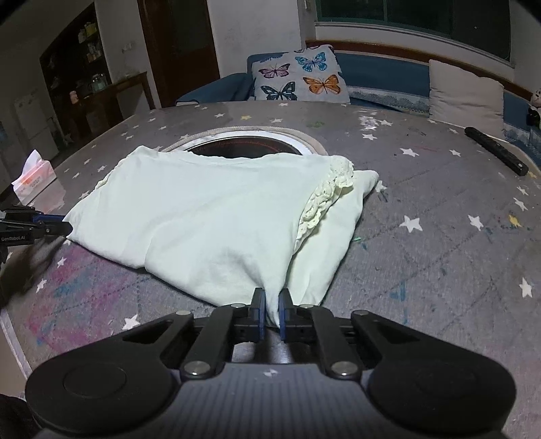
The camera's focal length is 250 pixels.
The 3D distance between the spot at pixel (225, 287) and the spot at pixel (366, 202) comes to 0.17 m.
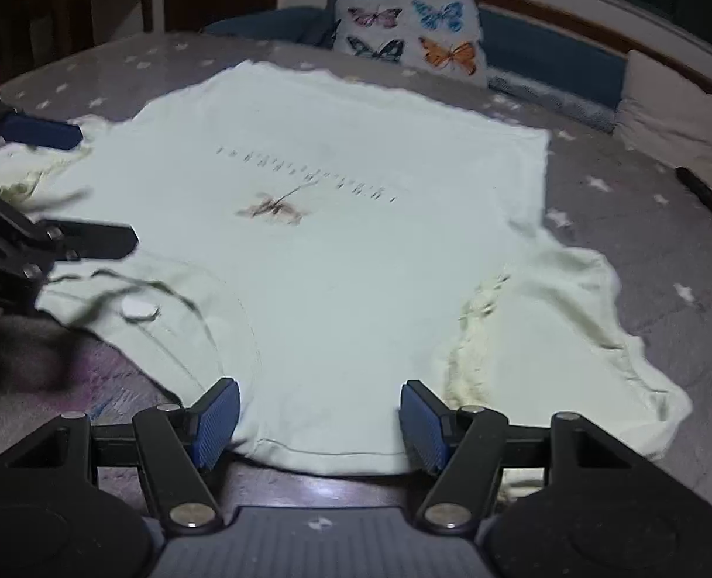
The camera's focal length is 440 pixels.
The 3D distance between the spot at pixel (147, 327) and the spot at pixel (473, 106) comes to 0.46 m.
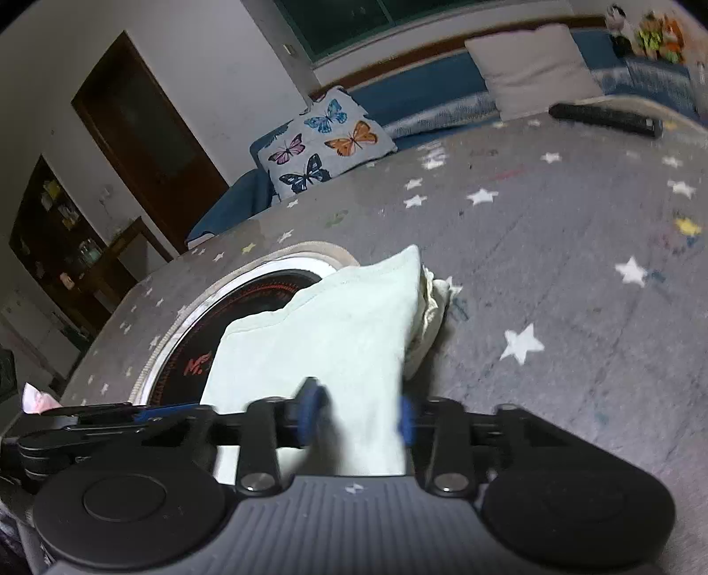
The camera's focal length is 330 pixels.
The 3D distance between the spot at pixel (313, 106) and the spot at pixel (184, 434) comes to 1.74 m.
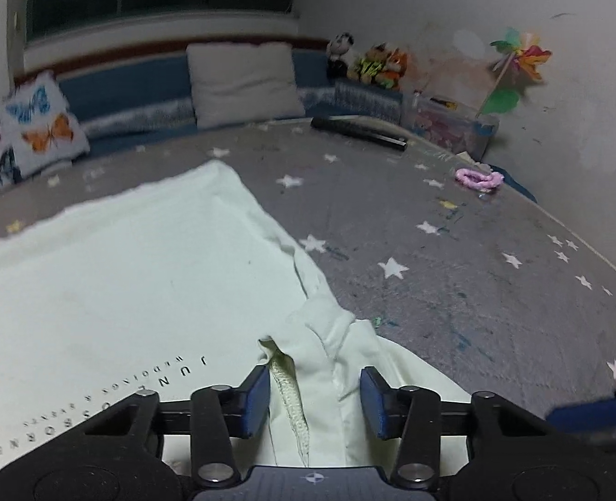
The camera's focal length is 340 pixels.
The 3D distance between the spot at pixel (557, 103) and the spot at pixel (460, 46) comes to 0.57 m.
